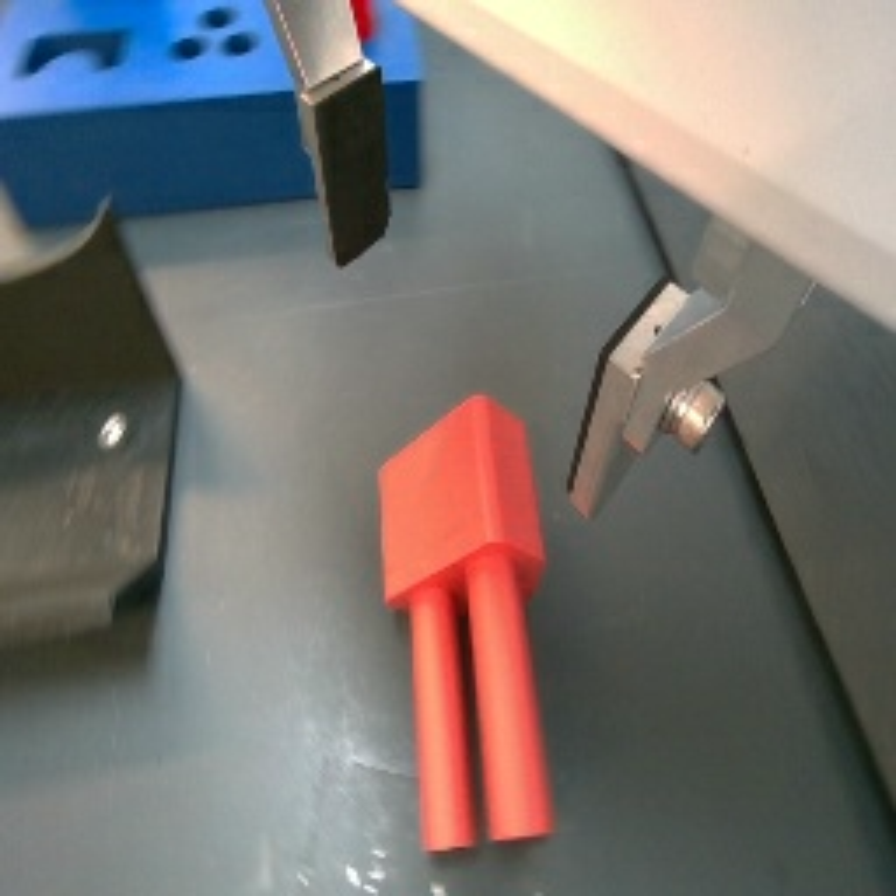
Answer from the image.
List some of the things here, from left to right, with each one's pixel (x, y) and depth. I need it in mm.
- black metal bracket: [89, 379]; 242 mm
- blue block with holes: [148, 106]; 269 mm
- red two-pronged plug: [460, 523]; 175 mm

